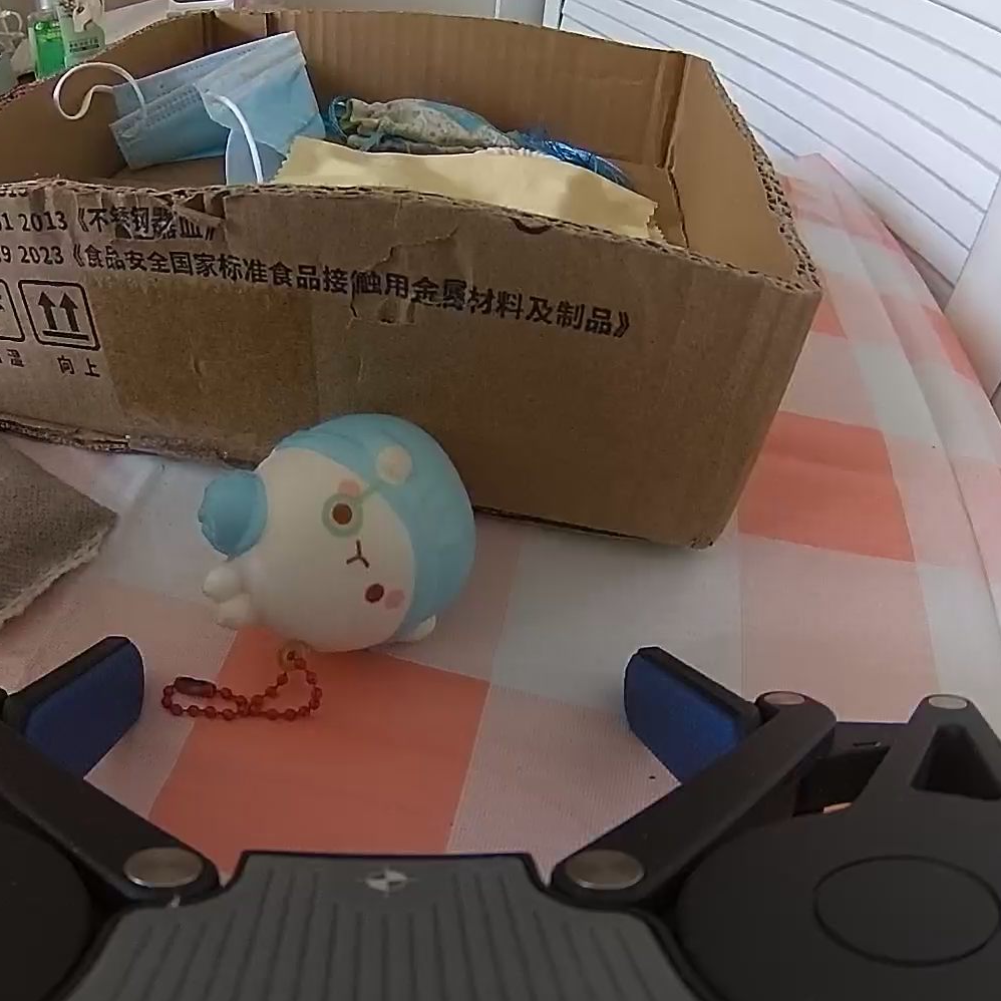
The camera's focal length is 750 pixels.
- Which half of the photo should I crop off to remove the round blue-and-white squishy toy, right or left?
- left
- Suppose the image is mirrored so that its left and right trade places. Is the round blue-and-white squishy toy then on the right or left side?
- right
